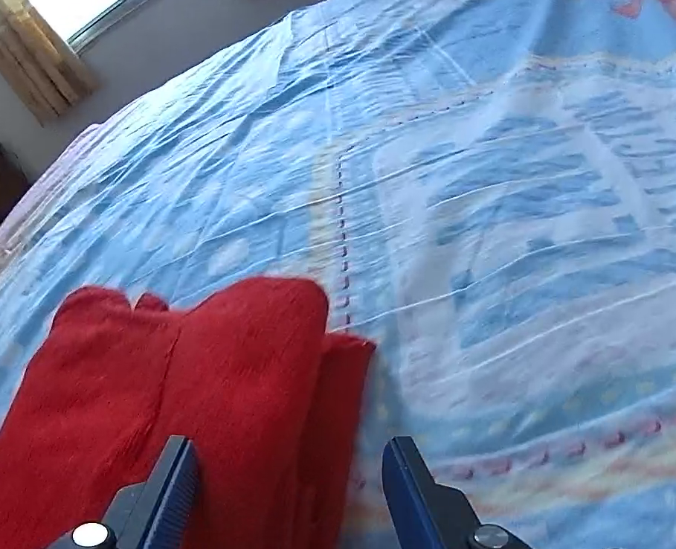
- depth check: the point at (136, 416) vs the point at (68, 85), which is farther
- That would be the point at (68, 85).
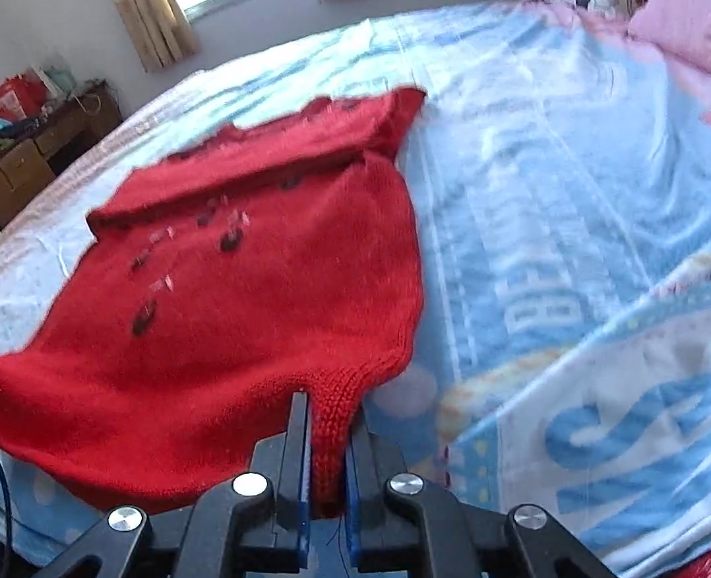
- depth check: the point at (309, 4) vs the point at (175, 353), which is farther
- That would be the point at (309, 4).
